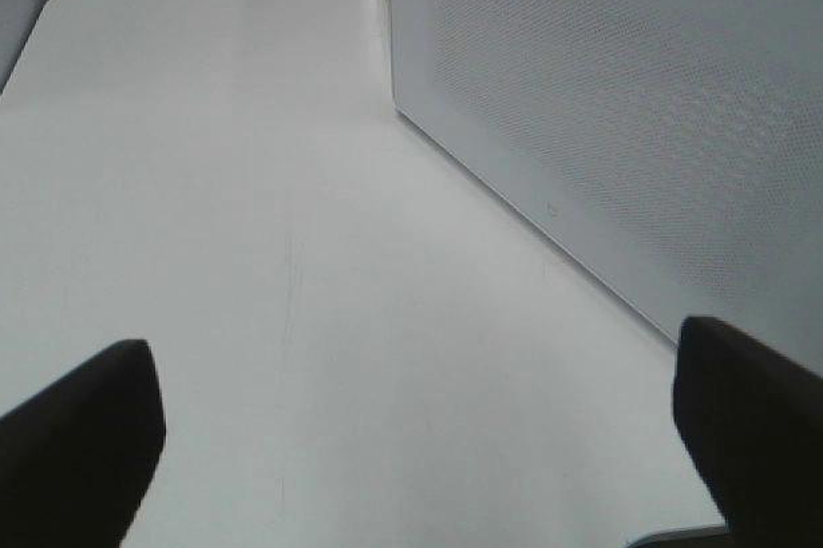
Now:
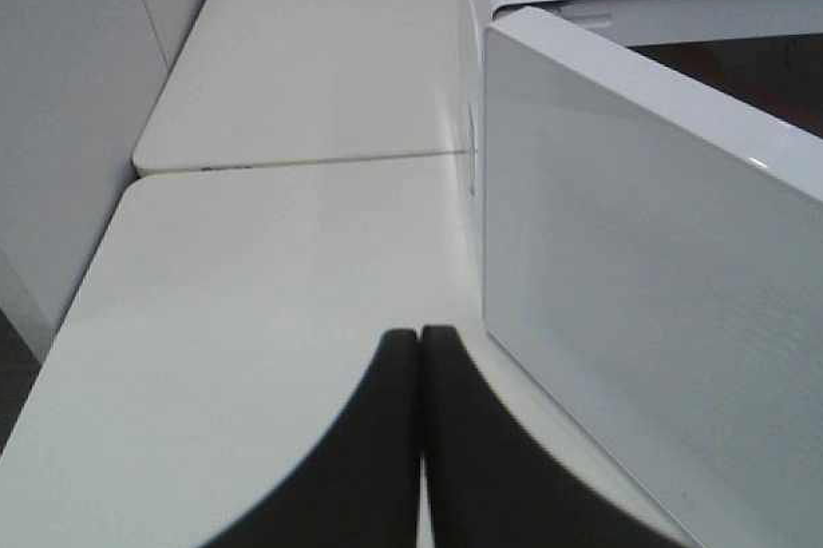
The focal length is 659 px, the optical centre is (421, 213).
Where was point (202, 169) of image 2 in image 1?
out of view
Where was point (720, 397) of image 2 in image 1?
[571, 100]
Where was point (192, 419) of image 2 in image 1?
[124, 184]
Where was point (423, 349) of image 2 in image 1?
on the gripper
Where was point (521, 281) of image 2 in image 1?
[421, 46]
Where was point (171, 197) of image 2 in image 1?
[92, 9]
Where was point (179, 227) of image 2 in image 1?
[102, 35]
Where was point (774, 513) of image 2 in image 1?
[610, 196]
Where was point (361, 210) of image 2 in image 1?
[282, 21]
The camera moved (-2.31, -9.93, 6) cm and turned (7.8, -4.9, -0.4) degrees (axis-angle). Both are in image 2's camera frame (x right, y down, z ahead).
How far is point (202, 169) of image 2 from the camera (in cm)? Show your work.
In image 1: out of view, so can't triangulate
Estimated depth ≈ 71.7 cm
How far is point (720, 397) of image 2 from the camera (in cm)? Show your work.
In image 1: (571, 100)
Lens distortion: small
Without the rotation = (571, 100) rotated by (-7.8, 4.9, 0.4) degrees = (630, 191)
Disparity in y = 191 - 397 = -206 px
Pixels from centre = 191 - 213 = -22 px
Depth = (focal length · move down - pixels from centre · move ahead) / disparity = (659 · (-9.93) - (-22) · 6) / (-206) = (-6543.87 - (-132)) / (-206) = -6411.87 / (-206) = 31.1 cm
